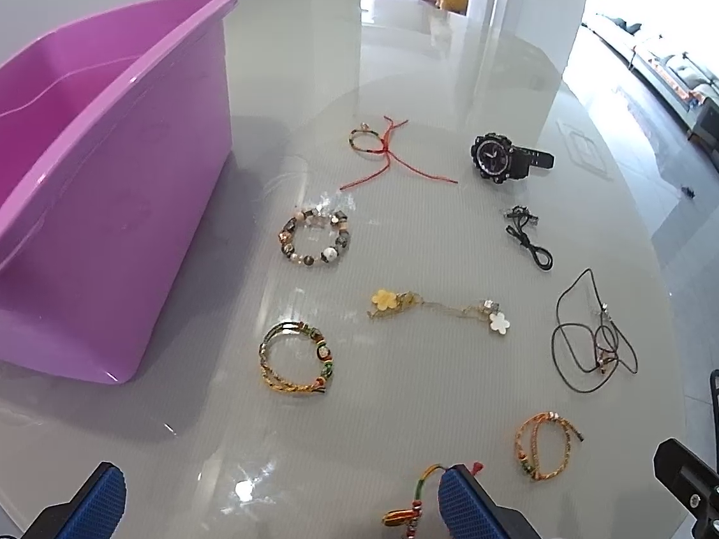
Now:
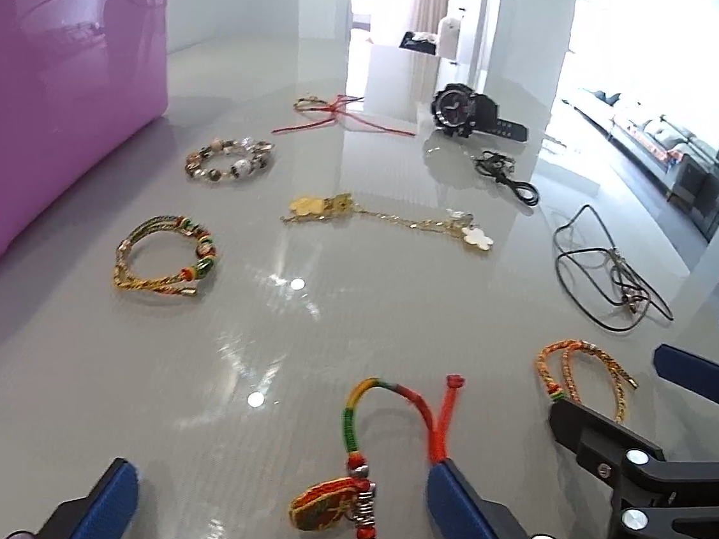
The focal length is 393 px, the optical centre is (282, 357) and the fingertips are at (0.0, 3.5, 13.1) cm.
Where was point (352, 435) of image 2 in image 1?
[419, 492]
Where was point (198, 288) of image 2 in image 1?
[325, 388]
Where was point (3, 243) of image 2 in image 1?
[148, 334]
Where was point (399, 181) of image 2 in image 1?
[445, 250]
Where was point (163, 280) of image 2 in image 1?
[306, 388]
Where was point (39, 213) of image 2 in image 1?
[163, 296]
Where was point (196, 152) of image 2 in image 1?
[285, 228]
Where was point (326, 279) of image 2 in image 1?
[401, 371]
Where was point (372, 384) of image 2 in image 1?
[436, 467]
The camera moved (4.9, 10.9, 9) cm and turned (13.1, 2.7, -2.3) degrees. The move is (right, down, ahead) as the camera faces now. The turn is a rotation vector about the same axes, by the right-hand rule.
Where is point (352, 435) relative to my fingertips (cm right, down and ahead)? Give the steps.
In image 1: (419, 492)
Lens distortion: too large to triangulate
Depth by eye ≈ 11.6 cm
Right of the camera = (x − centre x) × depth / focal length = (352 − 282) × 11.6 / 393 = 2.1 cm
Down from the camera = (y − centre y) × depth / focal length = (435 − 357) × 11.6 / 393 = 2.3 cm
Offset = (right, down, depth) − fingertips = (2.1, 2.3, 11.6) − (0.0, 3.5, 13.1) = (2.1, -1.2, -1.5) cm
Between the fingers? maybe
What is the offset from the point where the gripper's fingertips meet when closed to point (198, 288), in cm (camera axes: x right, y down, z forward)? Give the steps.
In image 1: (325, 388)
Lens distortion: small
Without the rotation = (325, 388) rotated by (-13.1, -2.7, 2.3) degrees = (305, 483)
Parallax in y = 483 − 288 = 195 px
Pixels from centre = 483 − 357 = 126 px
Depth = (focal length × move down − pixels from centre × move ahead) / parallax = (393 × 10.9 − 126 × 9) / 195 = (4283.7 − 1134) / 195 = 3149.7 / 195 = 16.2 cm
Right of the camera = (x − centre x) × depth / focal length = (198 − 282) × 16.2 / 393 = -3.5 cm
Down from the camera = (y − centre y) × depth / focal length = (288 − 357) × 16.2 / 393 = -2.8 cm
Offset = (right, down, depth) − fingertips = (-3.5, -2.8, 16.2) − (0.0, 3.5, 13.1) = (-3.5, -6.3, 3.1) cm
Between the fingers? no
